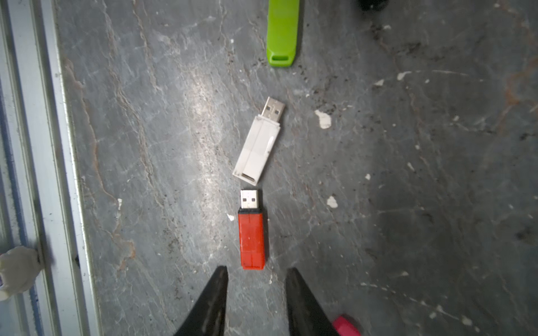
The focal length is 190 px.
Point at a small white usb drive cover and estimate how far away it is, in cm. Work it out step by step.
Position in the image: (264, 131)
Edges: (247, 135), (272, 146)
Span in the image = √((272 - 247)² + (146 - 135)²) = 27 px
Real span ≈ 1.8 cm
Depth = focal length · real span / span in the image = 190 · 1.8 / 27 = 12.7 cm
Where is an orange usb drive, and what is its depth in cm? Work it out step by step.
Position in the image: (251, 217)
Edges: (239, 230), (263, 229)
Span in the image = √((263 - 239)² + (230 - 229)²) = 24 px
Real span ≈ 1.7 cm
Depth = focal length · real span / span in the image = 190 · 1.7 / 24 = 13.5 cm
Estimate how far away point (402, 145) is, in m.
0.121
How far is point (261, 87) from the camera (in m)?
0.128
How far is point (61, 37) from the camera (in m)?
0.143
